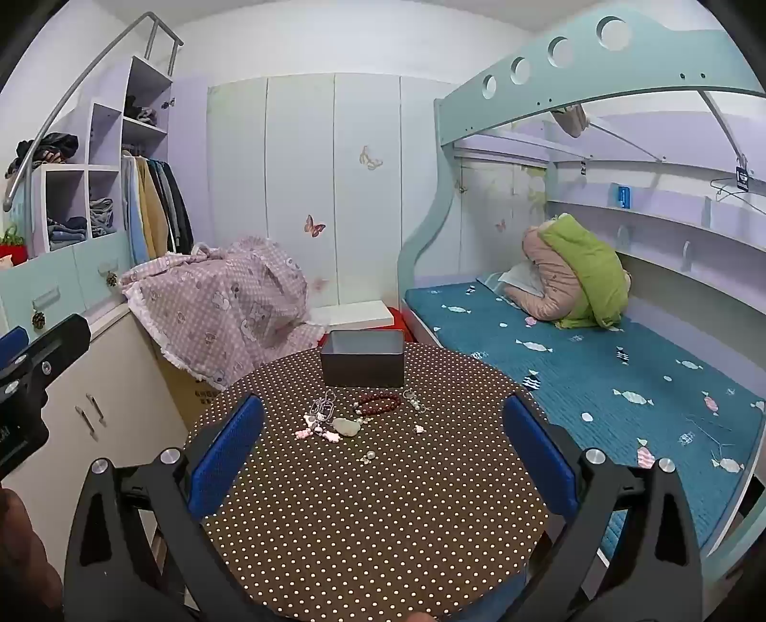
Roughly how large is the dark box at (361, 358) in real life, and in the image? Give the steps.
Real span ≈ 14.1 cm
Edge pixels: (321, 358), (403, 358)
Apparent span = 403 - 321 = 82 px
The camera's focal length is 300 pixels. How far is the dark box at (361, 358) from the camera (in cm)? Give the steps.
Distance from the camera = focal length × real span / apparent span = 300 × 14.1 / 82 = 51.6 cm
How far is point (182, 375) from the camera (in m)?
1.017
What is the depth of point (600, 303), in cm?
114.4
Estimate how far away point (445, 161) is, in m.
1.616
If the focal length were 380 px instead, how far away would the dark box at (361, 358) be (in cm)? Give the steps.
Distance from the camera = focal length × real span / apparent span = 380 × 14.1 / 82 = 65.3 cm
